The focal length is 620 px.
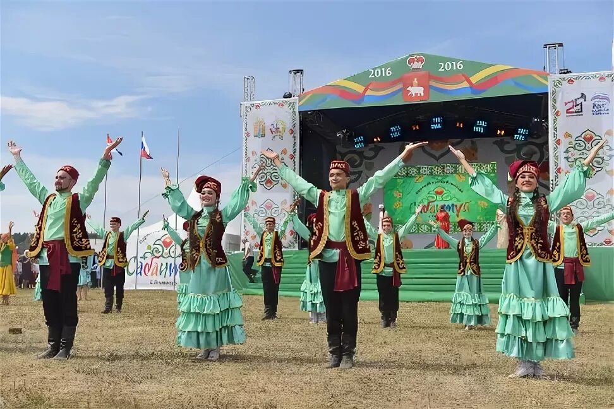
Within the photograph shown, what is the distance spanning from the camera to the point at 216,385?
15.4ft

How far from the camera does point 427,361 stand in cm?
595

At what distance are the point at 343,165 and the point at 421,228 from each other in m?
16.9

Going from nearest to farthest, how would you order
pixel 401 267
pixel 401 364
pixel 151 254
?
pixel 401 364, pixel 401 267, pixel 151 254

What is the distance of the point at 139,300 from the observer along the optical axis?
15.0m

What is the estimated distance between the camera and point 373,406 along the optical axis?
403 cm

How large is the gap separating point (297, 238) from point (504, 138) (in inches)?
325

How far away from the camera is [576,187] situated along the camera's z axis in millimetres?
4969

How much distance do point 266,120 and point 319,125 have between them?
1.79 metres

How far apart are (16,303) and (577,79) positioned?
14640mm

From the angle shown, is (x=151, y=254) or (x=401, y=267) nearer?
(x=401, y=267)

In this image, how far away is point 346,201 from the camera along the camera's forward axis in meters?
5.47

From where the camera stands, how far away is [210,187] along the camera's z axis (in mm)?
6031

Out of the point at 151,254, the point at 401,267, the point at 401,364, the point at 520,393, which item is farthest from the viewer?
the point at 151,254

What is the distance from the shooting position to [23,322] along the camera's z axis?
9469 millimetres

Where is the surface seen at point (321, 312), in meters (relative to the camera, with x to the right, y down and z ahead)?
(0.23, 1.73, 9.97)

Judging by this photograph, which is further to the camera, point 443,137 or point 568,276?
point 443,137

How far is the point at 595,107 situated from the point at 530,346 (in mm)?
12980

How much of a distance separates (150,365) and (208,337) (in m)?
0.59

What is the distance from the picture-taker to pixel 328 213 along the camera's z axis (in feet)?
18.0

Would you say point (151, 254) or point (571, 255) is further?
point (151, 254)

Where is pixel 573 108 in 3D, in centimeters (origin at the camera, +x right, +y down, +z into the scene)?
(690, -250, 1619)

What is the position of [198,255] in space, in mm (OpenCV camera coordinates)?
(-1037, 484, 5941)
